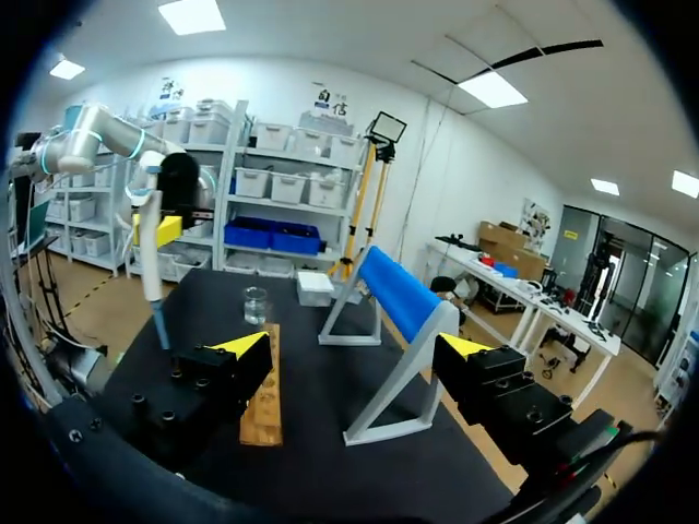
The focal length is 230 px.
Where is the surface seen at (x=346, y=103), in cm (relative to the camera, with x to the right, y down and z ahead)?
(-8.4, -169.0, 217.7)

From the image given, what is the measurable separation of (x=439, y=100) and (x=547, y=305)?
267.2cm

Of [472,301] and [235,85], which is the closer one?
[235,85]

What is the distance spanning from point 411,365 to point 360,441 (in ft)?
0.60

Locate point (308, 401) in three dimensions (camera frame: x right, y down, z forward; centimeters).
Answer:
(-8.5, 27.4, 36.1)

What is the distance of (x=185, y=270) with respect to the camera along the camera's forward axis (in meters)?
1.62

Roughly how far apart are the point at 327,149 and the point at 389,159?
581 millimetres

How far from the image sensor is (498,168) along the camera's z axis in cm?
296.8

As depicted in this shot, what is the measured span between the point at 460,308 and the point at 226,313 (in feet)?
7.59

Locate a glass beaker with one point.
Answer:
(256, 306)

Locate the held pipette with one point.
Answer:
(151,262)

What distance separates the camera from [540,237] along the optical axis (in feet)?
12.13

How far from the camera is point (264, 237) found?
1.81m

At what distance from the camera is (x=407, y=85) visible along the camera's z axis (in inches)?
86.63

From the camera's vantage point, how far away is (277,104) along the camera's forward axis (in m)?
1.99

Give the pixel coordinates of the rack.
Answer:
(262, 382)

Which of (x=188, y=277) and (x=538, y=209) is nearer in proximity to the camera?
(x=188, y=277)

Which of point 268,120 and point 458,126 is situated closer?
point 268,120

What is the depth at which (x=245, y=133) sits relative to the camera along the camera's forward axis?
6.106ft

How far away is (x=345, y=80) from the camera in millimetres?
2079
